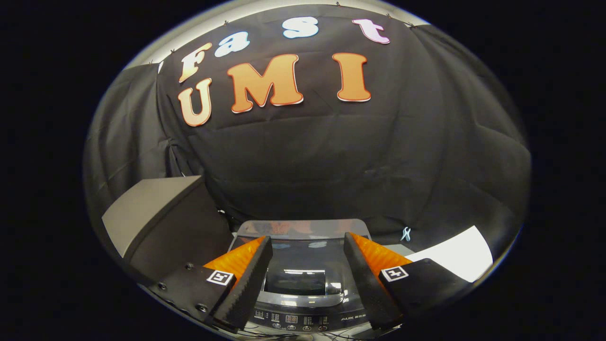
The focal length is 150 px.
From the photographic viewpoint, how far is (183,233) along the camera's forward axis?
259mm

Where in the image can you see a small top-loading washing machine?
[303,280]

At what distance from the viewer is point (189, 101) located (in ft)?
2.19

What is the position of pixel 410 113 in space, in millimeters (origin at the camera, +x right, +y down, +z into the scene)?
(541, -377, 611)

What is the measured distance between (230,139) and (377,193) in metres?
0.97

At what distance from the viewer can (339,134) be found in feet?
2.44

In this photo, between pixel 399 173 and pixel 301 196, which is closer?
pixel 399 173

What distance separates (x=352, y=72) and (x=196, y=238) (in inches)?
37.40

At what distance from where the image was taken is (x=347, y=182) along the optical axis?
88.2 cm

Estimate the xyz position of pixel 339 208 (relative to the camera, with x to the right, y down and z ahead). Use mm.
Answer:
(215, 239, 988)

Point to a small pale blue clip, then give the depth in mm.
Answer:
(405,233), 922 mm

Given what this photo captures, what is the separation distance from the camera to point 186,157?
954 millimetres

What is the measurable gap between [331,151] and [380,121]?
1.059ft

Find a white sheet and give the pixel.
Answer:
(456, 255)

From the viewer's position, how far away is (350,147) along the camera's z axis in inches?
30.26

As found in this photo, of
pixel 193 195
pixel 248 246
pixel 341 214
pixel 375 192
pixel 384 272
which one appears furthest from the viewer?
pixel 341 214

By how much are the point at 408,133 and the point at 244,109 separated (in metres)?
0.89

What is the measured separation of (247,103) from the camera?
0.69 meters

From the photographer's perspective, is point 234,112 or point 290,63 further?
point 234,112

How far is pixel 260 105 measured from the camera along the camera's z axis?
2.274 ft
